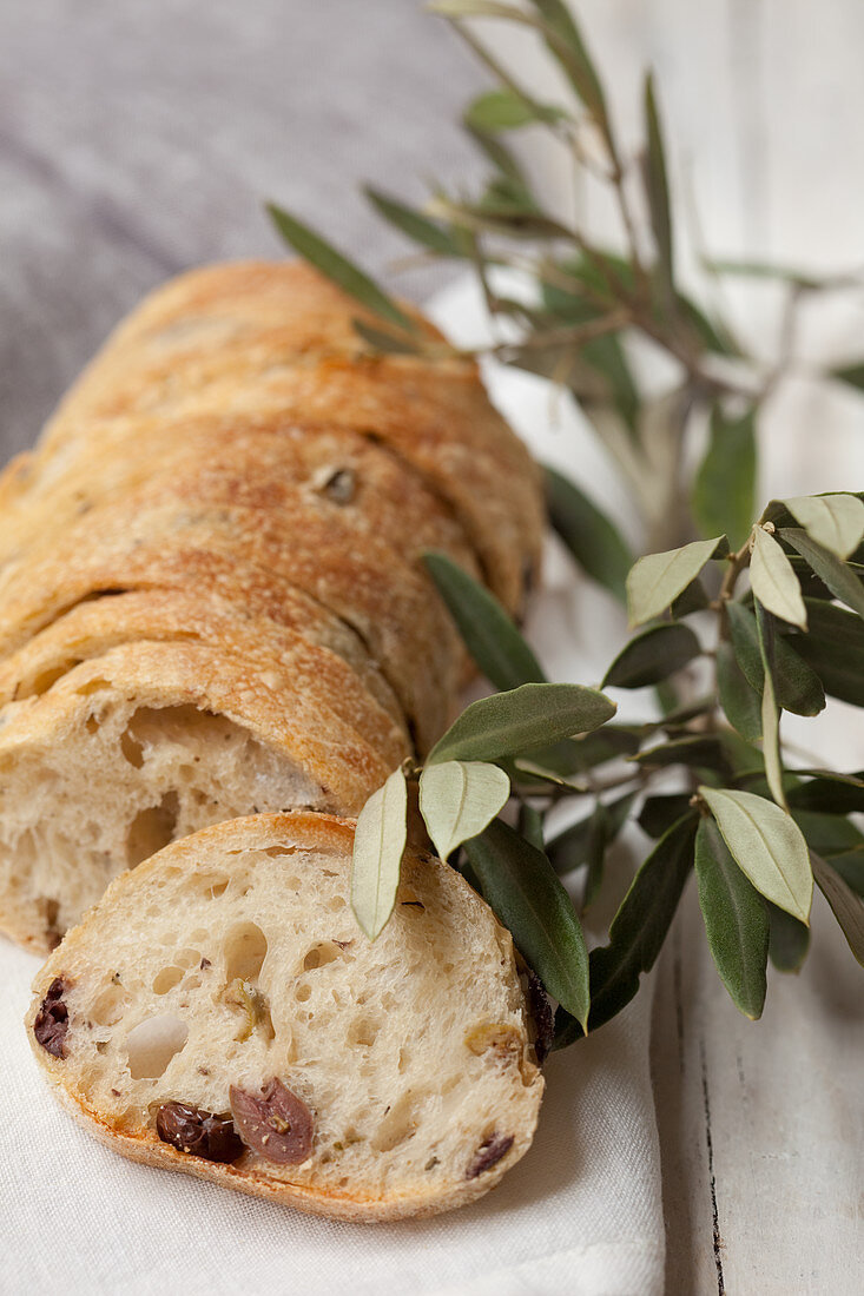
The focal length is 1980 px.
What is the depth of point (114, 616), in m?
0.394
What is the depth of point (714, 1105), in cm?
40.1
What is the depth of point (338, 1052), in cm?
36.0
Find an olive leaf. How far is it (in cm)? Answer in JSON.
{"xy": [658, 185], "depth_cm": 50.3}
